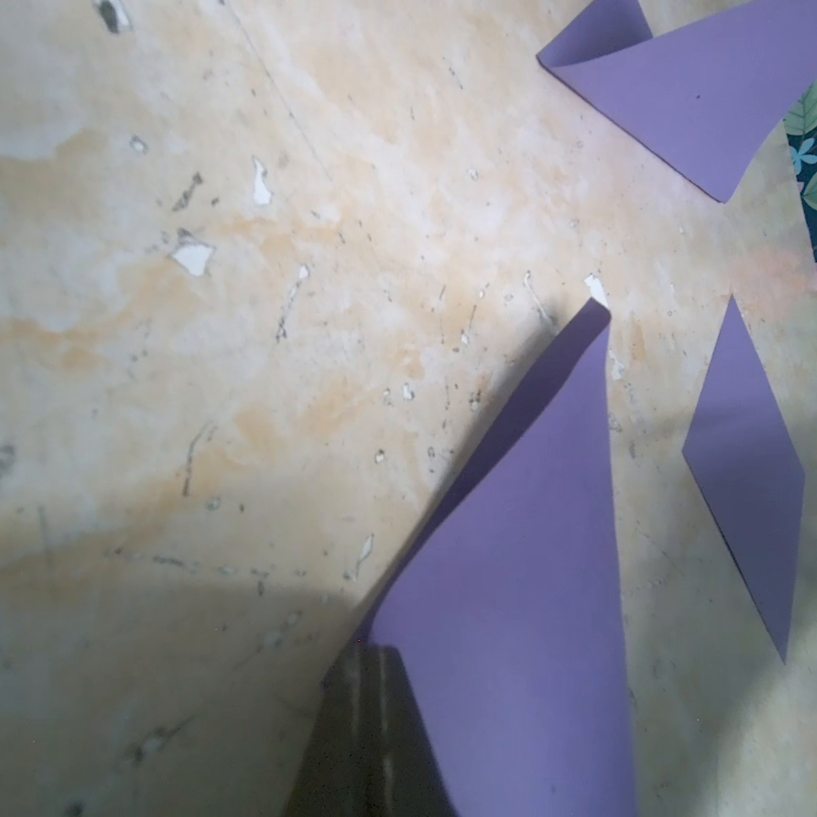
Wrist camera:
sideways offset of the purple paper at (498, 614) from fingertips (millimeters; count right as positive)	30
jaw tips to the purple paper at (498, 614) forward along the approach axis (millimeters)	16
